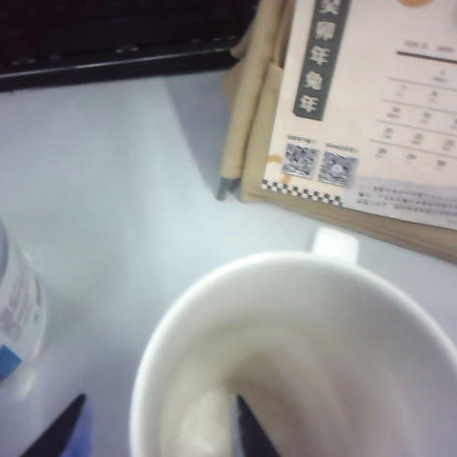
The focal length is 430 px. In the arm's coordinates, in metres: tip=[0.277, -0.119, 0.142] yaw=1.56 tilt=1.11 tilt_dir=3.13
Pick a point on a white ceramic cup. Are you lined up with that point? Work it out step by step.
White ceramic cup: pixel (345, 370)
Where the gripper would land if it went straight down: (161, 408)
Gap right in the image ~ 0.059 m
Gap up in the image ~ 0.024 m
Image right, in the arm's axes = (cos(yaw), sin(yaw)) = (cos(1.56), sin(1.56)) = (0.011, 1.000)
Image up, in the arm's axes = (-sin(yaw), cos(yaw)) = (-1.000, 0.011)
Move = gap right * image right + gap up * image up = 0.059 * (0.011, 1.000) + 0.024 * (-1.000, 0.011) = (-0.023, 0.059) m
New position = tip + move = (0.277, -0.119) + (-0.023, 0.059) = (0.254, -0.060) m
Distance to move = sqrt((-0.023)**2 + 0.059**2) = 0.063 m
Lined up (within 0.02 m)? 0.063 >= 0.02, so no
